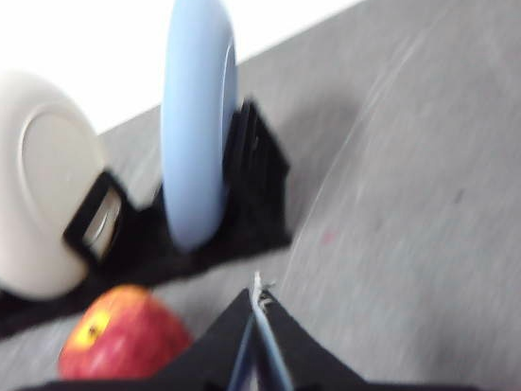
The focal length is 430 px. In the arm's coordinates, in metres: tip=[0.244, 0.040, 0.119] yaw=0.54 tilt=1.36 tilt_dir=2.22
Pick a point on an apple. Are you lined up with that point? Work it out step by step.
Apple: pixel (121, 335)
Spot straight below the gripper: below the picture
Gap right in the picture ≈ -0.109 m
Gap up in the picture ≈ 0.064 m
Picture right, in the arm's axes = (cos(yaw), sin(yaw)) = (cos(0.54), sin(0.54)) = (0.858, 0.514)
Picture up, in the arm's axes = (-sin(yaw), cos(yaw)) = (-0.514, 0.858)
Move = gap right · picture right + gap up · picture up = -0.109 · (0.858, 0.514) + 0.064 · (-0.514, 0.858) = (-0.126, -0.001) m
Goal = tip + move = (0.244, 0.040) + (-0.126, -0.001) = (0.118, 0.039) m
Length of the move = √((-0.126)² + (-0.001)²) = 0.126 m
Lined up (within 0.02 m)? 0.126 ≥ 0.02, so no
